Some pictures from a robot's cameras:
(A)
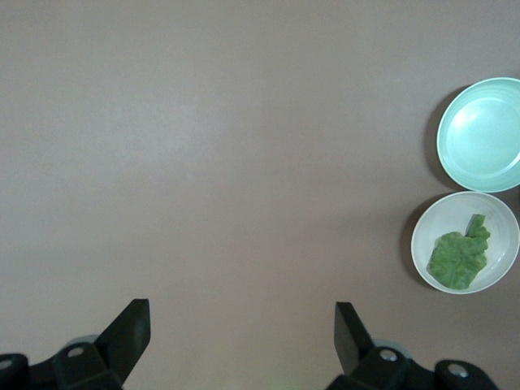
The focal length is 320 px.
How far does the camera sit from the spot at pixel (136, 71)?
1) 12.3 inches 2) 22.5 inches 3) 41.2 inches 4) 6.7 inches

2)

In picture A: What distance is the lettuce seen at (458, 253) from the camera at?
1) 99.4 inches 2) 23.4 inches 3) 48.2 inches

2)

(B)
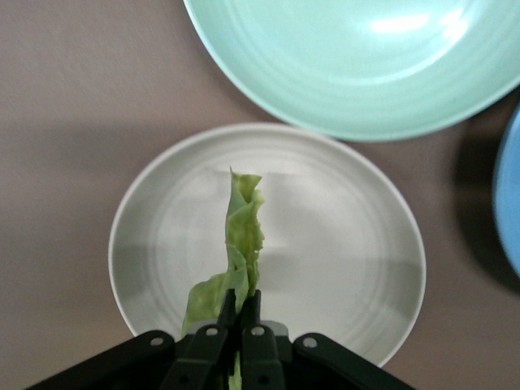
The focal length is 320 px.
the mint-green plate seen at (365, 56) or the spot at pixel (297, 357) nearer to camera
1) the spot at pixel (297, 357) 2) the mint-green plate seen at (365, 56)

1)

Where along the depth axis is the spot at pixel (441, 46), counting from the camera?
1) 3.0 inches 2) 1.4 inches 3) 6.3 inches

3)

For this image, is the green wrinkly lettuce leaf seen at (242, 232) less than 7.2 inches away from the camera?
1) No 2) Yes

2)

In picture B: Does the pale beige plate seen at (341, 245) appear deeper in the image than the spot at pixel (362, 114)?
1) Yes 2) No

1)

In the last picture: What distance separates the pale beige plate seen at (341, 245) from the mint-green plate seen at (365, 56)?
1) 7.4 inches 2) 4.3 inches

2)

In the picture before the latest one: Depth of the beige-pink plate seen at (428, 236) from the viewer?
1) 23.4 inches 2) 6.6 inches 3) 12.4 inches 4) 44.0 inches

1)

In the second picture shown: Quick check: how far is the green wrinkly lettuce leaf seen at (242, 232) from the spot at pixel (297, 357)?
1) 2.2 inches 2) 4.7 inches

1)

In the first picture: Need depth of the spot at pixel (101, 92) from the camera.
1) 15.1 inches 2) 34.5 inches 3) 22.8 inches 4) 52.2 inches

3)

